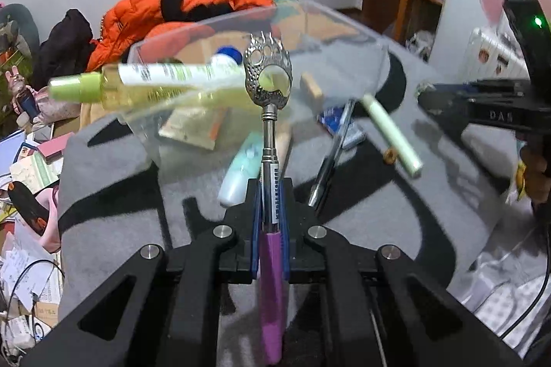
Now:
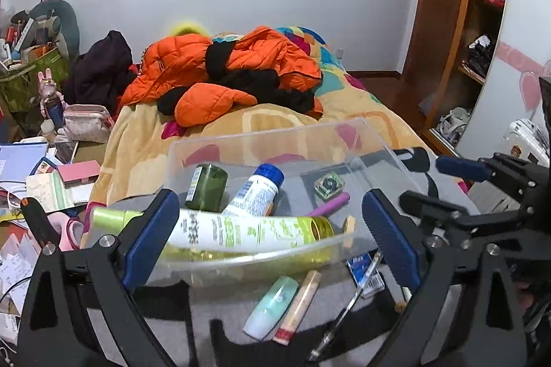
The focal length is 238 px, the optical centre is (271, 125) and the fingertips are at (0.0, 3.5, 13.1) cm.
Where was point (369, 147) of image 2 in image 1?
[322, 30]
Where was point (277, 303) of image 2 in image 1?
[249, 160]
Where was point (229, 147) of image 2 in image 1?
[190, 52]
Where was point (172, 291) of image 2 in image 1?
[141, 180]
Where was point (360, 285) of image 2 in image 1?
[337, 133]
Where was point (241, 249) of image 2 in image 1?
[193, 83]
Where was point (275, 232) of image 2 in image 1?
[224, 70]
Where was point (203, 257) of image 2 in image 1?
[160, 97]
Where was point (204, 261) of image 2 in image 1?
[162, 101]
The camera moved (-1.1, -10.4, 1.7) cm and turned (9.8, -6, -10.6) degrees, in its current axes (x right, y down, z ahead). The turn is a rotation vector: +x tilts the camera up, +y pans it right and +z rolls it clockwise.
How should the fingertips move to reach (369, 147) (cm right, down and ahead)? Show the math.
Same point in image 1: (322, 30)
Lens distortion: too large to triangulate
Depth ≈ 29.8 cm
Right of the camera ≈ 13.2 cm
Down from the camera ≈ 3.0 cm
From the fingertips = (right, down, depth) − fingertips = (13.2, 3.0, 29.8) − (0.0, 3.5, 13.1) = (13.2, -0.5, 16.7) cm
Between the fingers? no
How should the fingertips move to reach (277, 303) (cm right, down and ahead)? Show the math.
Same point in image 1: (249, 160)
Lens distortion: too large to triangulate
Depth ≈ 17.4 cm
Right of the camera ≈ 0.5 cm
Down from the camera ≈ 16.4 cm
From the fingertips = (right, down, depth) − fingertips = (0.5, 16.4, 17.4) − (0.0, 3.5, 13.1) = (0.5, 12.9, 4.3) cm
Between the fingers? no
